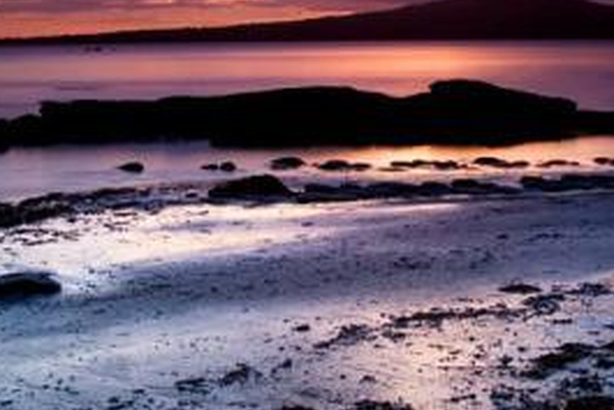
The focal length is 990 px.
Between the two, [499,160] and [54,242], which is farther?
[499,160]

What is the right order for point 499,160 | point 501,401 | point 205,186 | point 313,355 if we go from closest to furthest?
point 501,401
point 313,355
point 205,186
point 499,160

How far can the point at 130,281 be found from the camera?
713 inches

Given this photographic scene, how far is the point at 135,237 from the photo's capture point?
23122mm

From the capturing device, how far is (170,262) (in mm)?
19736

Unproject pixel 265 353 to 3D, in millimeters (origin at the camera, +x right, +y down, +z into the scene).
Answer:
(-515, 1897, 12965)

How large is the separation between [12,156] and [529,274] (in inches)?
1350

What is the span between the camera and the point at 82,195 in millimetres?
31056

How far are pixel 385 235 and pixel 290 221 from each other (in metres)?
3.51

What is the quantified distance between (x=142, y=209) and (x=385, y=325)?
14.6 metres

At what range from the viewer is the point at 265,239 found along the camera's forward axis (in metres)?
22.0

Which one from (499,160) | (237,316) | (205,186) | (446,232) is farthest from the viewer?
(499,160)

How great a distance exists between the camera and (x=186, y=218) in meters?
25.8

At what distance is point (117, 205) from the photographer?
28677 millimetres

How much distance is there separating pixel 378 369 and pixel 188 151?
3612cm

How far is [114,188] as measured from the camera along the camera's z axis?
3293 centimetres

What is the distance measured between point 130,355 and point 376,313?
364cm

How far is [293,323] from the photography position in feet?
47.5

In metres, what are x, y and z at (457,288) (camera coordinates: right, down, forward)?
(2.50, 1.38, 16.35)

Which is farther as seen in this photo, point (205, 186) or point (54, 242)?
point (205, 186)

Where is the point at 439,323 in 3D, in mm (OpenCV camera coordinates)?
(1874, 1673, 14017)

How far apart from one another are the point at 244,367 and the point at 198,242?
1000cm

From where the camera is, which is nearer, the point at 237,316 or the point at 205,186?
the point at 237,316
